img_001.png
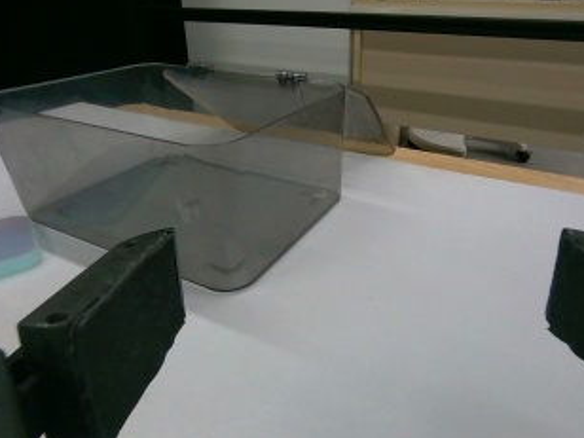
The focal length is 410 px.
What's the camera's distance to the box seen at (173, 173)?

About 23 cm

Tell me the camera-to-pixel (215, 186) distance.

About 23 cm

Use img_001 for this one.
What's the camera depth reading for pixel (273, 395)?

About 19 cm

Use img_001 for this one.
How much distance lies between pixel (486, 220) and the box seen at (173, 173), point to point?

About 24 cm

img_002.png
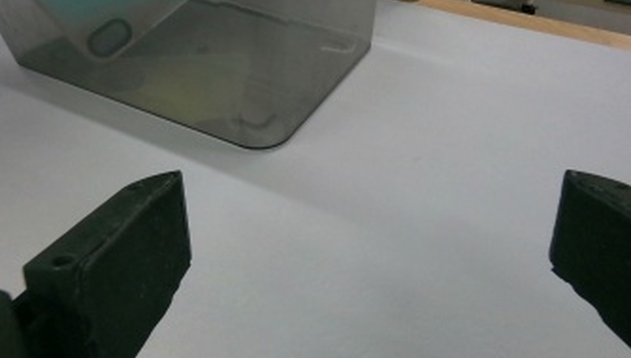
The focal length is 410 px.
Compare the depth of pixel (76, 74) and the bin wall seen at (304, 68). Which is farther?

Pixel (76, 74)

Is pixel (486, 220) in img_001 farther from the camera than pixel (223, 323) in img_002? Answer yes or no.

Yes

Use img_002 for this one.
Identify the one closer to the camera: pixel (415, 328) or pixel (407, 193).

Pixel (415, 328)

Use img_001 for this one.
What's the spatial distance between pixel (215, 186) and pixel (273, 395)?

About 11 cm

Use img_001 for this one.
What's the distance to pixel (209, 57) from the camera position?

About 175 cm

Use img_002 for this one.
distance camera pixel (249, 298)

About 17 cm

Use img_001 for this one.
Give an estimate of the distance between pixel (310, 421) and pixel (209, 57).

About 177 cm

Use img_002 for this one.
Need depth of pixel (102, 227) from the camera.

About 7 cm

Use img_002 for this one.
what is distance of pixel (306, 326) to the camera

About 16 cm

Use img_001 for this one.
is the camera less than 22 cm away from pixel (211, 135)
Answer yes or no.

No

